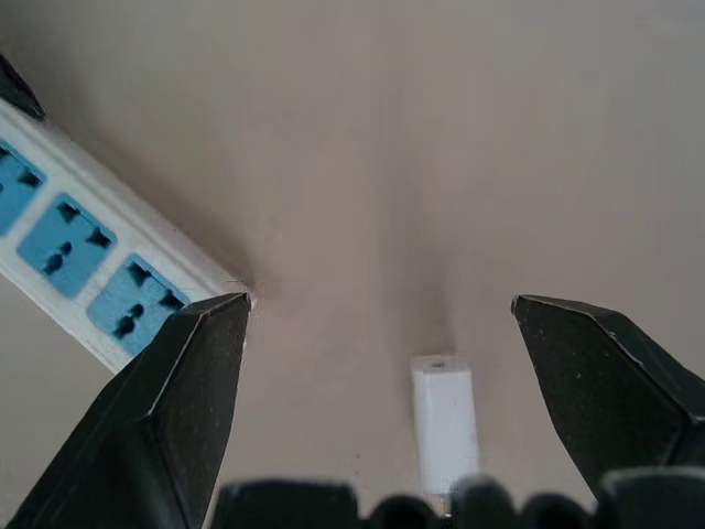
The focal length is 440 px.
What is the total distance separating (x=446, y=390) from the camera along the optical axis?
178 millimetres

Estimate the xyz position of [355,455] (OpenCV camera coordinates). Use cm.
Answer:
(0.4, 9.2, 20.7)

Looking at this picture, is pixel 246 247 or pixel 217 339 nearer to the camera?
pixel 217 339

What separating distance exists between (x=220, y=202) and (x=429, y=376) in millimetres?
129

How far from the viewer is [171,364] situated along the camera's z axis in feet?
0.216

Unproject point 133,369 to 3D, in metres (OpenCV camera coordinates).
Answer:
(-0.032, 0.016, 0.065)

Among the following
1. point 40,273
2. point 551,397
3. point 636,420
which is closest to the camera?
point 636,420

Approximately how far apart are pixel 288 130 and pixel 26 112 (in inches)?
4.59

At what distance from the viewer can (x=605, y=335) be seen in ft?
0.233

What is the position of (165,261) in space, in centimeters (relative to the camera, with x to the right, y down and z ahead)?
(-7.4, -0.1, 17.8)

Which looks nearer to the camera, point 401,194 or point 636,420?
point 636,420

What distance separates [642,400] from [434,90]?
0.185m

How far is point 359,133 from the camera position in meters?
0.216

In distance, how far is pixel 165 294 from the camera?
0.585ft

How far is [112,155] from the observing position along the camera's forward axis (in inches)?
8.69

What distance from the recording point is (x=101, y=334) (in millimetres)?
179

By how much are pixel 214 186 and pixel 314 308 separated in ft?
0.258

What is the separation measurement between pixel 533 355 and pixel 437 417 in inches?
3.59

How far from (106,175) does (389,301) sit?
141 millimetres

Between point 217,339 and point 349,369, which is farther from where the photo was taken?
point 349,369

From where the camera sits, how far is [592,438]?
7.5 cm

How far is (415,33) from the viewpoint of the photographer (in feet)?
0.710

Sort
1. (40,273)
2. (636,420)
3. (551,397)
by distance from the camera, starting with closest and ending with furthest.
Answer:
(636,420), (551,397), (40,273)
